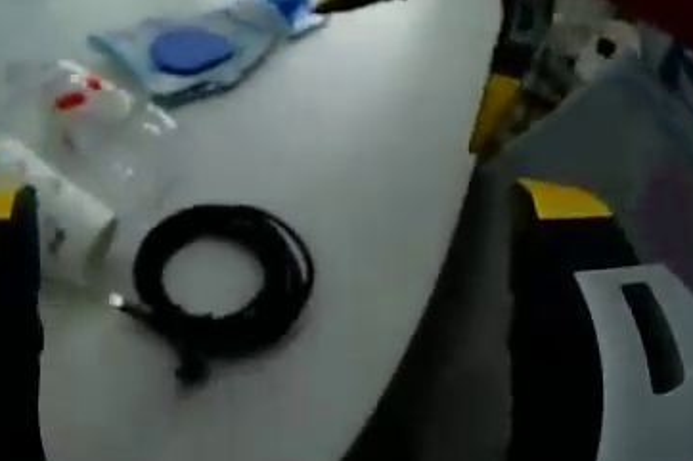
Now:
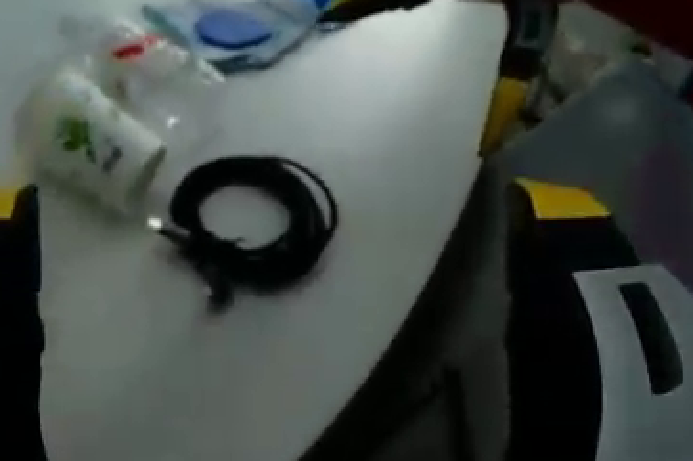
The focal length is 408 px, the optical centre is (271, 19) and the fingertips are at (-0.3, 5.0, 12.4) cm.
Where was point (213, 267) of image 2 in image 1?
[182, 339]
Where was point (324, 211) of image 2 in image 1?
[300, 263]
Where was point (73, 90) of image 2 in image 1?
[7, 162]
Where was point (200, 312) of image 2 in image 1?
[171, 387]
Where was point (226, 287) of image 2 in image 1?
[198, 359]
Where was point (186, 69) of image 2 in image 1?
[135, 115]
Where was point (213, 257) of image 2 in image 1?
[181, 330]
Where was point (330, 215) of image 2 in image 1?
[306, 267]
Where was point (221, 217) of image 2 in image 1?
[188, 280]
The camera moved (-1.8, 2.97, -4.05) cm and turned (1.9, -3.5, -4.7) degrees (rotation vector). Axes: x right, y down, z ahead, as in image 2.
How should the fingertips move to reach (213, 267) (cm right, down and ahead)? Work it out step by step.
In image 1: (182, 339)
Lens distortion: too large to triangulate
Estimated depth ≈ 19.7 cm
Right of the camera ≈ -3.2 cm
Down from the camera ≈ 13.9 cm
From the fingertips = (right, down, depth) - fingertips = (-3.2, 13.9, 19.7) - (-0.3, 5.0, 12.4) = (-2.9, 8.9, 7.3) cm
Would the fingertips close on that exact spot? no
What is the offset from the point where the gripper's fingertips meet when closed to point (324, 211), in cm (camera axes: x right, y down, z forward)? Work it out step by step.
In image 1: (300, 263)
Lens distortion: too large to triangulate
Estimated depth ≈ 27.3 cm
Right of the camera ≈ 3.9 cm
Down from the camera ≈ 14.0 cm
From the fingertips = (right, down, depth) - fingertips = (3.9, 14.0, 27.3) - (-0.3, 5.0, 12.4) = (4.2, 9.0, 14.9) cm
Would the fingertips close on that exact spot? no
